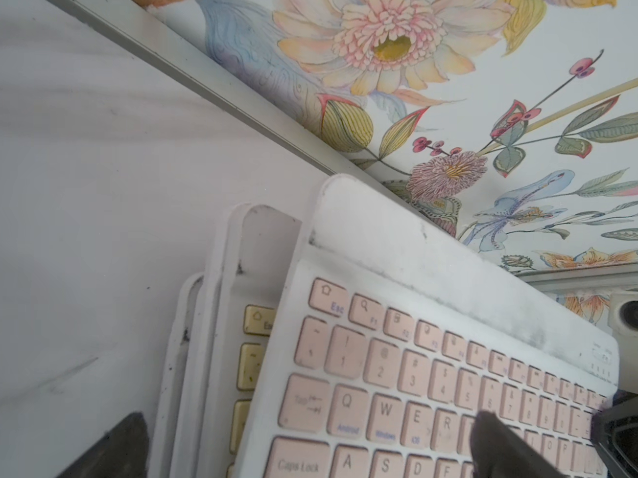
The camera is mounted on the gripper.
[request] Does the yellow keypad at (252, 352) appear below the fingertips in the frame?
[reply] No
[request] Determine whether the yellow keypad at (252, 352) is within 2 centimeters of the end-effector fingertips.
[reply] No
